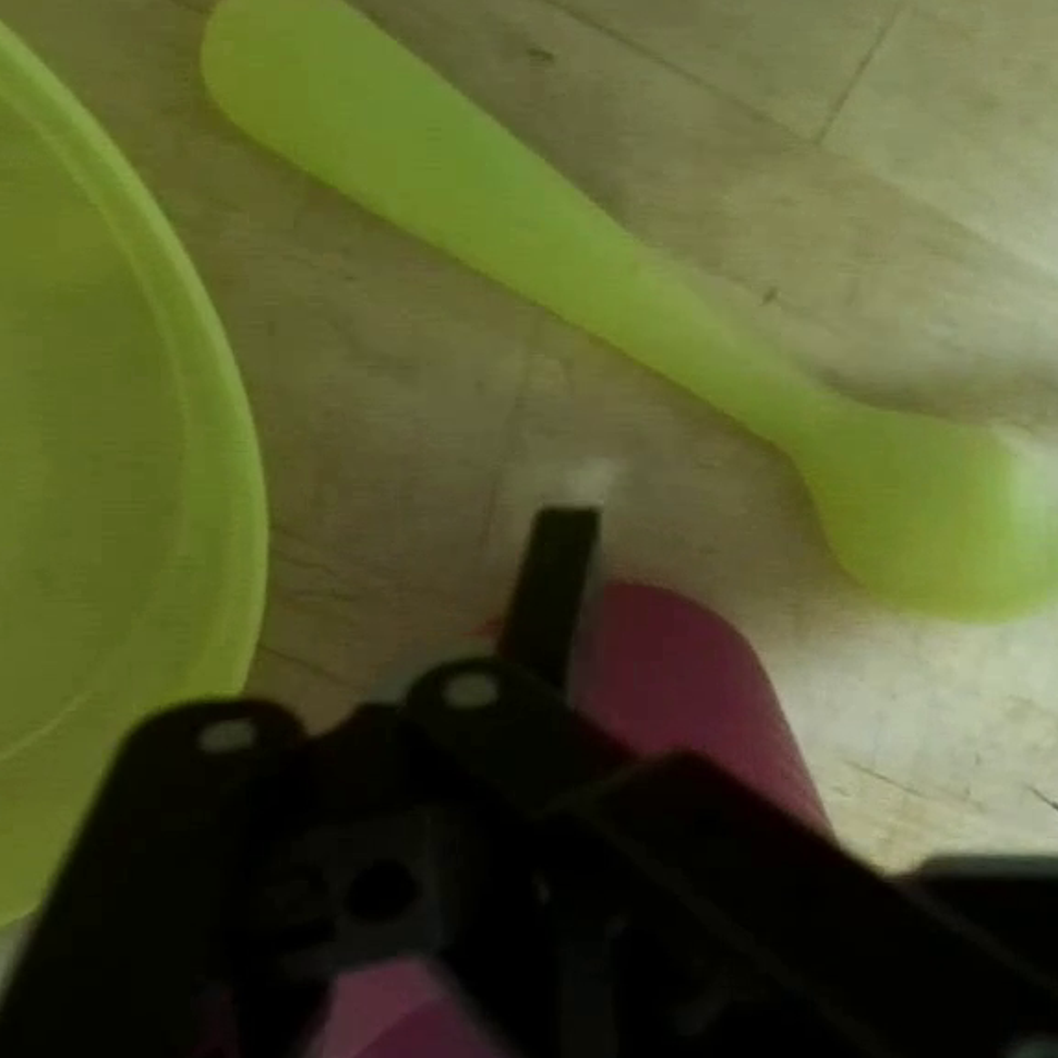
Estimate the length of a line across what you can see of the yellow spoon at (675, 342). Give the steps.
Actual size ≈ 15.7 cm
Edges: (206, 31), (1056, 594)
Apparent size = sqrt((1056 - 206)^2 + (594 - 31)^2) = 1020 px
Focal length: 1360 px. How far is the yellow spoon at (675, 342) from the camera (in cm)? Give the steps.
Depth = focal length * actual size / apparent size = 1360 * 15.7 / 1020 = 20.9 cm
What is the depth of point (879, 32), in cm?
18.5
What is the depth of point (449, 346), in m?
0.200
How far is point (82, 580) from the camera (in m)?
0.213
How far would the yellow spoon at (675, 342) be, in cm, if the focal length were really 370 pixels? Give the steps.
Depth = focal length * actual size / apparent size = 370 * 15.7 / 1020 = 5.7 cm
